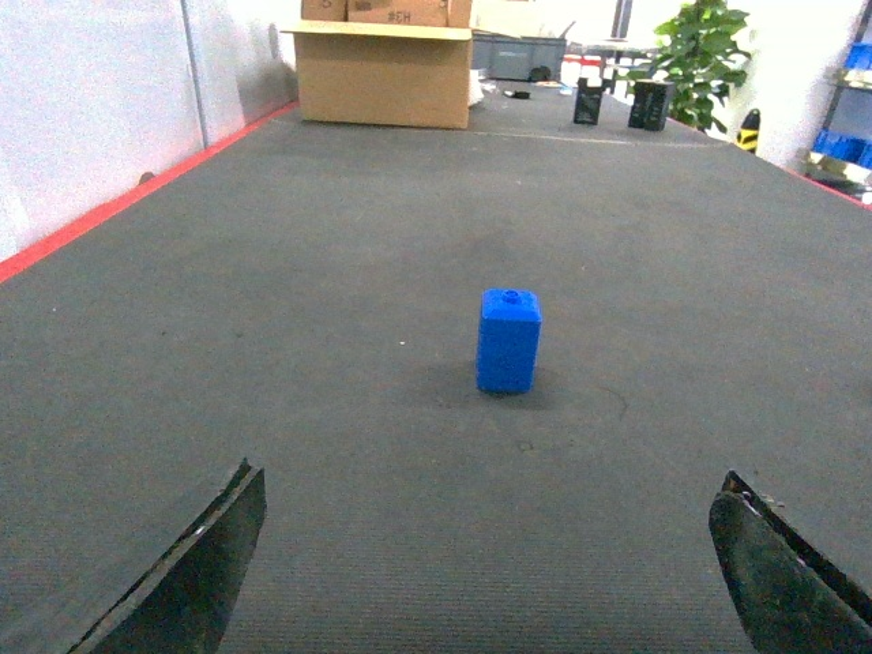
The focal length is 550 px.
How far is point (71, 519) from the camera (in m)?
0.330
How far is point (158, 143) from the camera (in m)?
0.984
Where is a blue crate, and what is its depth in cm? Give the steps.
Pixel: (510, 326)
Edge pixels: (505, 391), (513, 290)
Apparent span = √((513 - 505)² + (391 - 290)²) = 101 px
True span ≈ 8.3 cm
Depth = focal length × true span / apparent span = 550 × 8.3 / 101 = 45.2 cm
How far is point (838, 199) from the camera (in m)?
1.047
